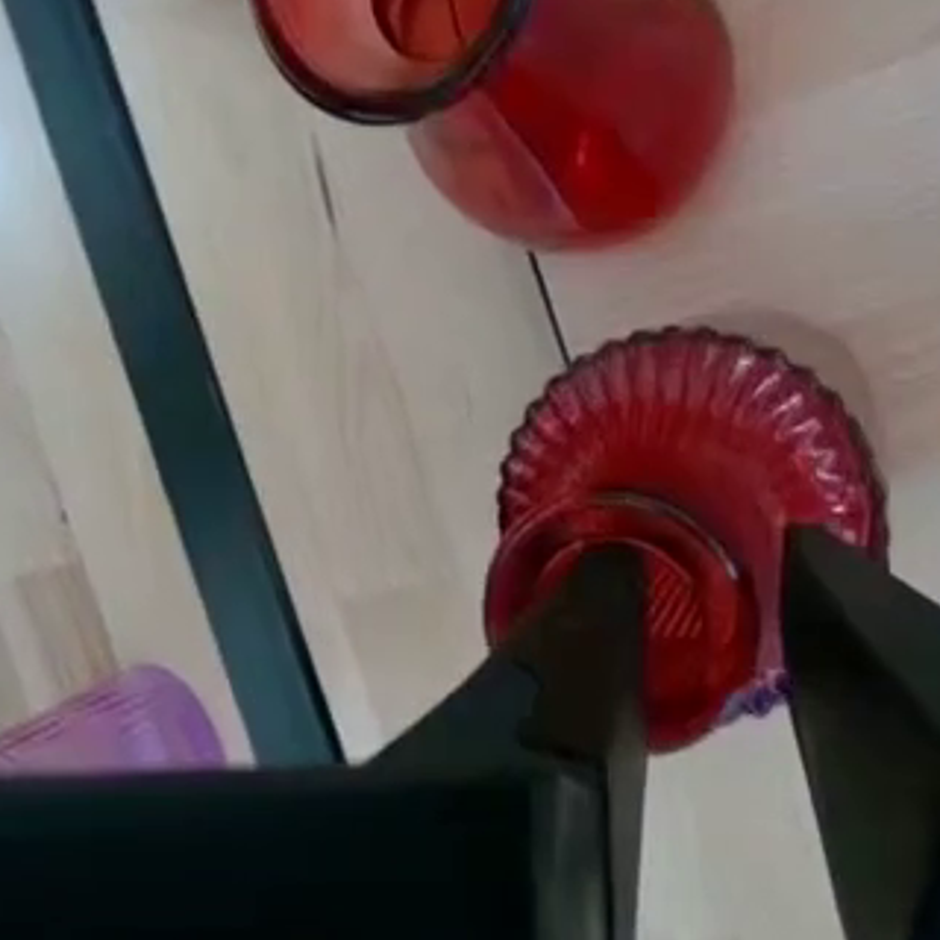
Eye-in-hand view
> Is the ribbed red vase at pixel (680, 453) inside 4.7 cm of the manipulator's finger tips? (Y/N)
Y.
